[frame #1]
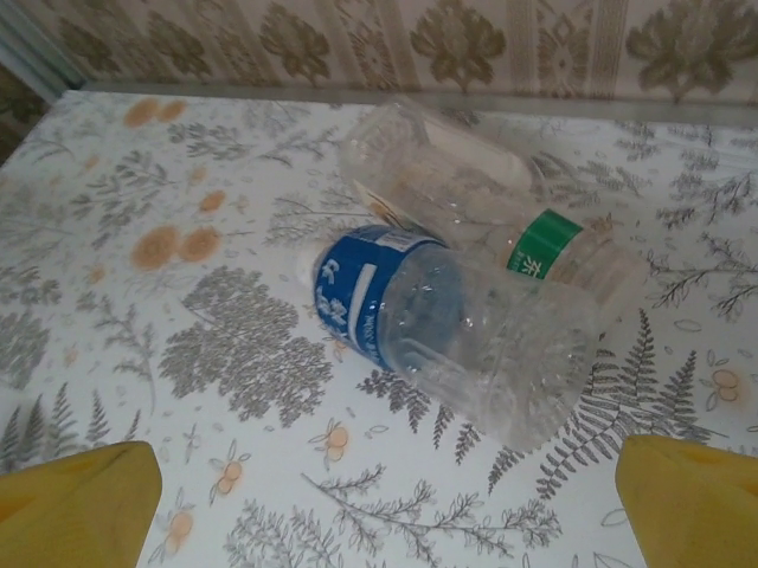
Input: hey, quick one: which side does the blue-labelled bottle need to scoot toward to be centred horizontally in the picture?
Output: Left.
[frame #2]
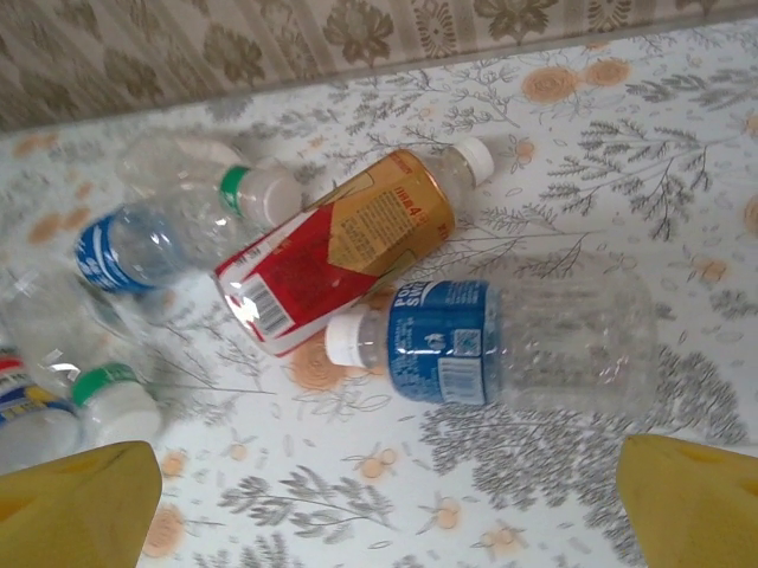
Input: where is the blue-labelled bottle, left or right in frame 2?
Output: Right.
